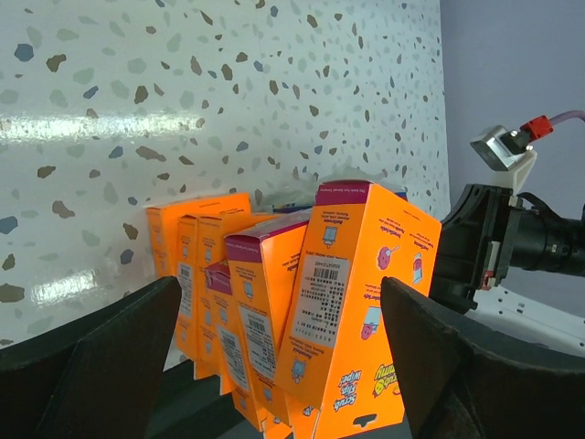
<question>I need the approach-axis distance from the fingertips to the orange pack at (366,235). Measure in cm. Leave out the unit.</question>
<answer>5.2</answer>
<question>To grab the orange pack at (366,235), do I steer left or right?</question>
<answer>right</answer>
